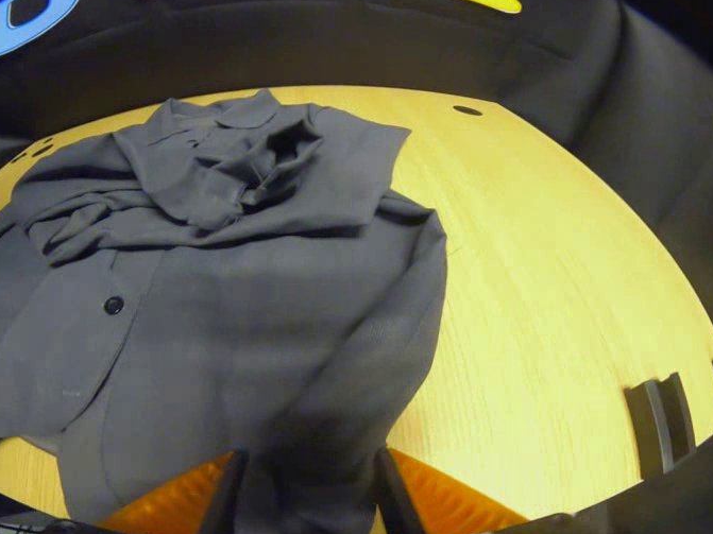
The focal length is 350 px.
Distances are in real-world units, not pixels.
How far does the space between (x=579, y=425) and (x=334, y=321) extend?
15.3 cm

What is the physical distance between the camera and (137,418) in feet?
0.38

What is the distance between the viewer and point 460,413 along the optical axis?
142mm

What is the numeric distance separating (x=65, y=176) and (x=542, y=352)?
1.301 feet

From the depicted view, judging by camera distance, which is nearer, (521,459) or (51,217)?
(521,459)

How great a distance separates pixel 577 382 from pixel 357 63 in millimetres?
672

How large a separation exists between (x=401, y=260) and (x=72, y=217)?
24.8 cm

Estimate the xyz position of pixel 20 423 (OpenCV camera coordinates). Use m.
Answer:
(-0.175, 0.086, 0.093)

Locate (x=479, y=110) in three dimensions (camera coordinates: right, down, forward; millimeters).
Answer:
(242, -342, 557)

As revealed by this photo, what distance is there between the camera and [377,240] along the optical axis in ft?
0.71

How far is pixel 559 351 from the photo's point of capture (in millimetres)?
173

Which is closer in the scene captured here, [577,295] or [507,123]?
[577,295]

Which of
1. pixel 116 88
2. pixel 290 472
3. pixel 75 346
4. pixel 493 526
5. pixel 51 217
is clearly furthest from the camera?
pixel 116 88

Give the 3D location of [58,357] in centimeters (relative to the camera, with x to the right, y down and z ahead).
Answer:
(-16.2, 5.0, 12.7)

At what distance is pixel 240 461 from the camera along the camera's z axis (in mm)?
106

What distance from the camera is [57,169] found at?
0.21m

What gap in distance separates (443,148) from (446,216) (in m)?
0.17

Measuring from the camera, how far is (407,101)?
54.7 cm

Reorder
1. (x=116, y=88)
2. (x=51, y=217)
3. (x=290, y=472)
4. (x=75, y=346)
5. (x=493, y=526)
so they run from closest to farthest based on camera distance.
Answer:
(x=493, y=526) < (x=290, y=472) < (x=75, y=346) < (x=51, y=217) < (x=116, y=88)

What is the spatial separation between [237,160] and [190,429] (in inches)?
7.52

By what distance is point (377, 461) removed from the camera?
0.381 feet

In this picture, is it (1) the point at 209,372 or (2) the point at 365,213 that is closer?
(1) the point at 209,372

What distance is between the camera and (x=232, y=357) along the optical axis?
0.488 feet
